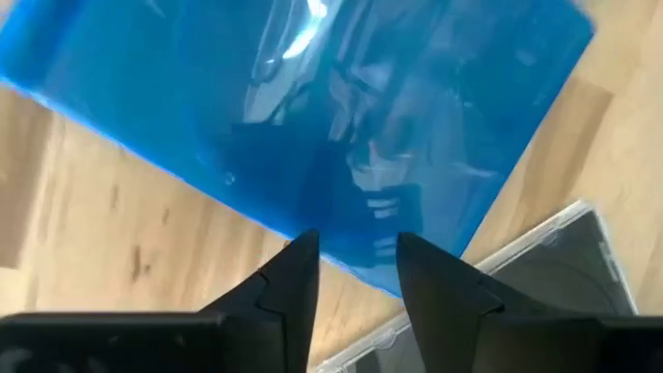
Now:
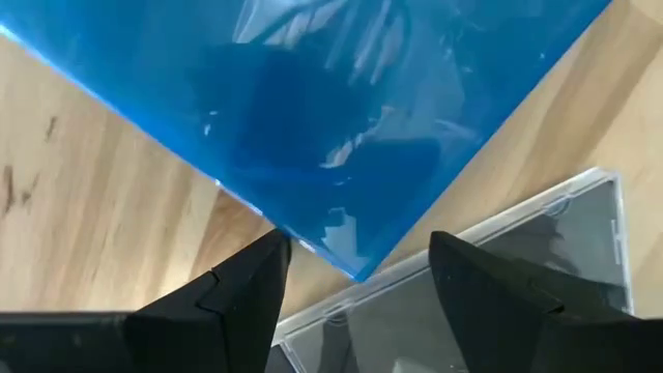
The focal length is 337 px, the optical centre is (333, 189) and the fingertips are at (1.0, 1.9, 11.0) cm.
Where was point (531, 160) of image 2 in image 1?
[523, 202]
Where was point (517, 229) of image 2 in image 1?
[520, 258]
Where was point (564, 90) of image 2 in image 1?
[538, 149]
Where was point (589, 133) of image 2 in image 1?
[566, 175]
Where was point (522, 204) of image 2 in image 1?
[522, 237]
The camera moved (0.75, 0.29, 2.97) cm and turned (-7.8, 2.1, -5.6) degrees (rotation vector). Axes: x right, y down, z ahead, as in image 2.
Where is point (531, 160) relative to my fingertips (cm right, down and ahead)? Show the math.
Match in image 1: (523, 202)
Lens distortion: small
Without the rotation = (523, 202) rotated by (7.8, -2.1, 5.6) degrees = (507, 174)
Parallax in x = 507 - 531 = -24 px
Pixels from centre = 507 - 333 = 174 px
Depth = (focal length * move right - pixels from centre * move ahead) / parallax = (337 * 0.75 - 174 * 2.97) / (-24) = (252.75 - 516.78) / (-24) = -264.03 / (-24) = 11.0 cm
Right of the camera = (x - centre x) * depth / focal length = (531 - 333) * 11.0 / 337 = 6.5 cm
Down from the camera = (y - centre y) * depth / focal length = (160 - 189) * 11.0 / 337 = -0.9 cm
Offset = (right, down, depth) - fingertips = (6.5, -0.9, 11.0) - (1.0, 1.9, 11.0) = (5.5, -2.8, 0.0) cm
Would the fingertips close on that exact spot? no
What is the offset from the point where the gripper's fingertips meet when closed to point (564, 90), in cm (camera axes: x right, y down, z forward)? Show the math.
Match in image 1: (538, 149)
Lens distortion: small
Without the rotation = (538, 149) rotated by (7.8, -2.1, 5.6) degrees = (531, 123)
Parallax in x = 531 - 564 = -33 px
Pixels from centre = 531 - 333 = 198 px
Depth = (focal length * move right - pixels from centre * move ahead) / parallax = (337 * 0.75 - 198 * 2.97) / (-33) = (252.75 - 588.06) / (-33) = -335.31 / (-33) = 10.2 cm
Right of the camera = (x - centre x) * depth / focal length = (564 - 333) * 10.2 / 337 = 7.0 cm
Down from the camera = (y - centre y) * depth / focal length = (90 - 189) * 10.2 / 337 = -3.0 cm
Offset = (right, down, depth) - fingertips = (7.0, -3.0, 10.2) - (1.0, 1.9, 11.0) = (6.0, -4.9, -0.8) cm
Would the fingertips close on that exact spot? no
